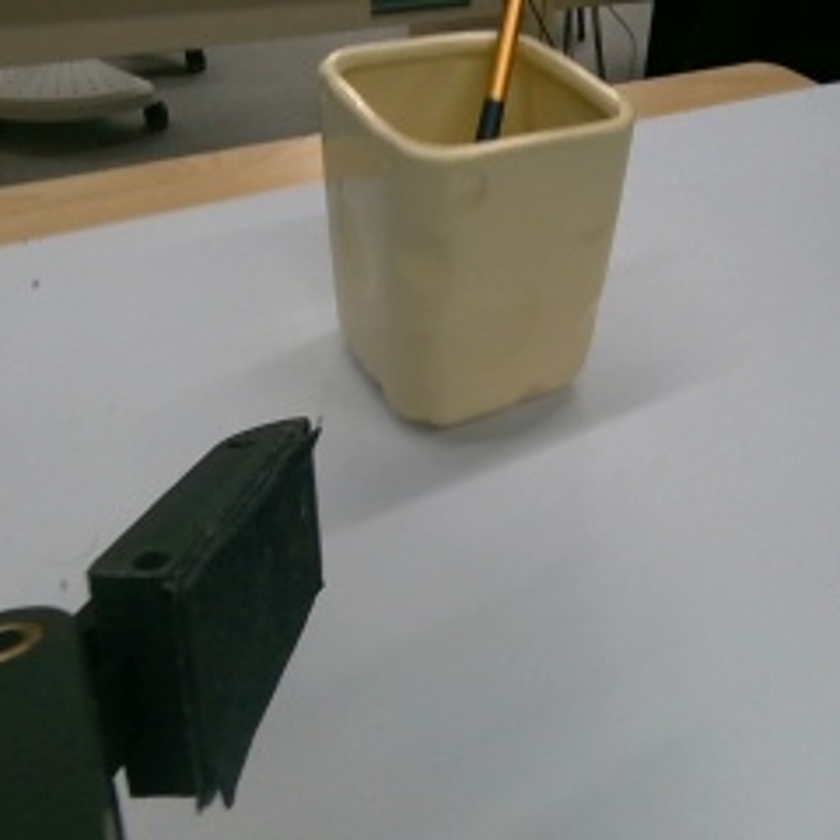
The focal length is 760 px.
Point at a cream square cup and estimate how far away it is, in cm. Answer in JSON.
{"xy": [467, 222], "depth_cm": 21.4}
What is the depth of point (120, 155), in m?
1.616
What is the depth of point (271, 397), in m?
0.286
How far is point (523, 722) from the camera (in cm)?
20.6
